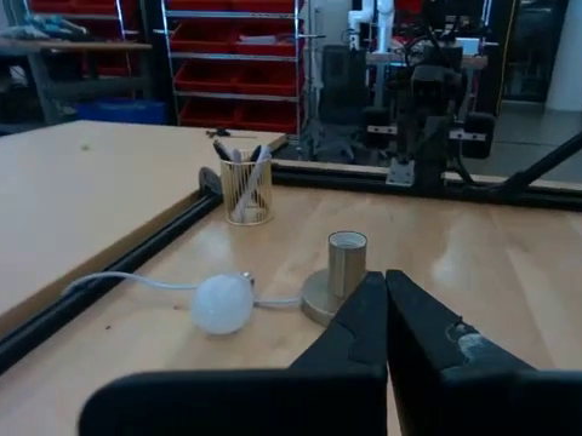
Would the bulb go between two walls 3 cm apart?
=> no
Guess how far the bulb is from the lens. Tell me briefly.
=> Somewhere near 37.0 cm.
